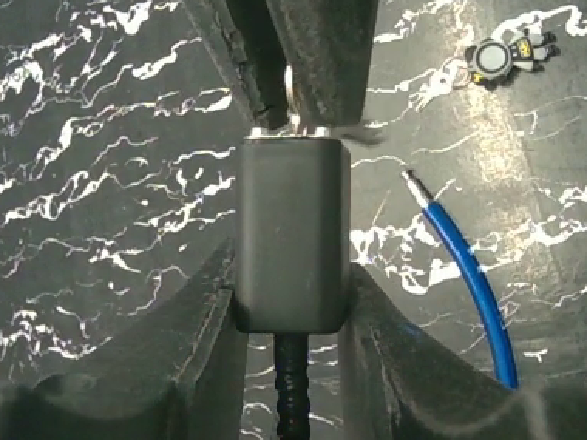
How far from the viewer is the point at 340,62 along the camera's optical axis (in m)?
0.10

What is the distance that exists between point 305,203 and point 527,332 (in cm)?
40.7

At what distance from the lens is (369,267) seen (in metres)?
0.52

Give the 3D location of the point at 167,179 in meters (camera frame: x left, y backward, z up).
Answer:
(0.115, -0.612, 0.037)

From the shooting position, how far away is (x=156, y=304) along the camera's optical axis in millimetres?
623

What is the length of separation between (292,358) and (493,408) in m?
0.04

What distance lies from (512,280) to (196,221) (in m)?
0.28

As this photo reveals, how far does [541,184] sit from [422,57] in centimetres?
12.7

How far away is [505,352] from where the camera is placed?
0.47m

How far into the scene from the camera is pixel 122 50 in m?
0.63

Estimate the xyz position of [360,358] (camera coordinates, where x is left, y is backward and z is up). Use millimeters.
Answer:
(-10, -98, -20)

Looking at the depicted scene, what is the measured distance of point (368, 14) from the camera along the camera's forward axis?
0.341 ft

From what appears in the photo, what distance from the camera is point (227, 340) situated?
10.9 centimetres

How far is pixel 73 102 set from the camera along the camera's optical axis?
0.66 metres

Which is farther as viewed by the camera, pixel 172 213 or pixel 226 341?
pixel 172 213

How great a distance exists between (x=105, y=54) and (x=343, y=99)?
0.58 m

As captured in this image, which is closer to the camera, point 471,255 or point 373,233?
point 471,255

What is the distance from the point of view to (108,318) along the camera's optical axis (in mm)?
653

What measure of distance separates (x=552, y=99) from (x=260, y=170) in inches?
15.76

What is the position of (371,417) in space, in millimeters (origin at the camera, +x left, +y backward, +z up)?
(-10, -83, -24)

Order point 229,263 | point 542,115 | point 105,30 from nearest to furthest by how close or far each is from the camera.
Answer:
point 229,263 < point 542,115 < point 105,30

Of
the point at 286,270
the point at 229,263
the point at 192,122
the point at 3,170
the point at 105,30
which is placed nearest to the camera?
the point at 286,270

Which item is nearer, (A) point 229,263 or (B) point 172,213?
(A) point 229,263
